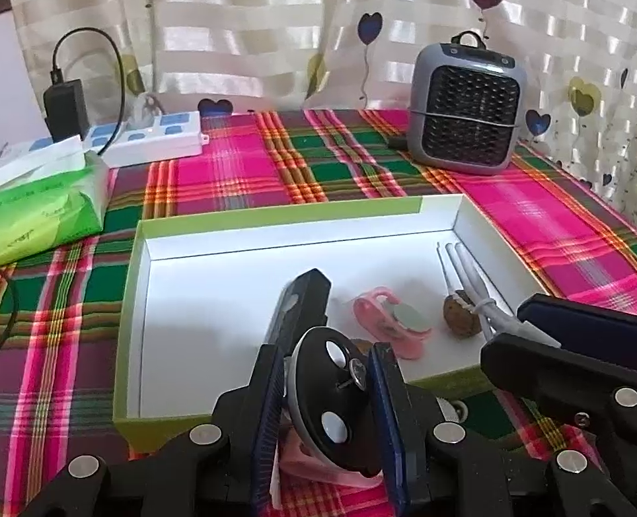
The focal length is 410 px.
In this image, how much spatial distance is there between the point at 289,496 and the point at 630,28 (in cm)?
82.4

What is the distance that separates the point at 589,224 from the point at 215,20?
1.553ft

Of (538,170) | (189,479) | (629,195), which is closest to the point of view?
(189,479)

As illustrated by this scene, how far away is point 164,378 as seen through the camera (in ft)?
0.665

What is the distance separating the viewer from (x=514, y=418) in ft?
0.633

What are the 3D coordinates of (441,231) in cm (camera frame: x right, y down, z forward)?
(9.9, -2.2, 31.8)

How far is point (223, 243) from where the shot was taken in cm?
27.8

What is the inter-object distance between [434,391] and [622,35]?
73.0cm

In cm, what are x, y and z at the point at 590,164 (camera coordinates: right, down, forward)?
(54.1, -18.6, 66.3)

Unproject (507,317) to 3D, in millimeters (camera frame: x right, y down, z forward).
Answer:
(62, 20, 124)

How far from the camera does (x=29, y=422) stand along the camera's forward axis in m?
0.169

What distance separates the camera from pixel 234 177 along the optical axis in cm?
37.5

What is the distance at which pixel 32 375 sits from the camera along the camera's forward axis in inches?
7.59

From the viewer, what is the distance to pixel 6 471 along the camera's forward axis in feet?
0.472

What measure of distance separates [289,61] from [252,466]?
1.639 feet

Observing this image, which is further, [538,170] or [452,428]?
[538,170]

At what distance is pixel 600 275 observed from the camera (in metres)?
0.291

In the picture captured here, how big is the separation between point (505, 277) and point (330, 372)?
19.4cm

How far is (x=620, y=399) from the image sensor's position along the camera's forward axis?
7.5 centimetres

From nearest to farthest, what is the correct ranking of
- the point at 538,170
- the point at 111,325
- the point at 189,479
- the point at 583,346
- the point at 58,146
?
1. the point at 189,479
2. the point at 583,346
3. the point at 111,325
4. the point at 58,146
5. the point at 538,170

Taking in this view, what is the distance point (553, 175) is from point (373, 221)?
0.302 metres

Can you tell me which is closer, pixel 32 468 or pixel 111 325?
pixel 32 468

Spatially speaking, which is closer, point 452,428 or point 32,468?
point 452,428
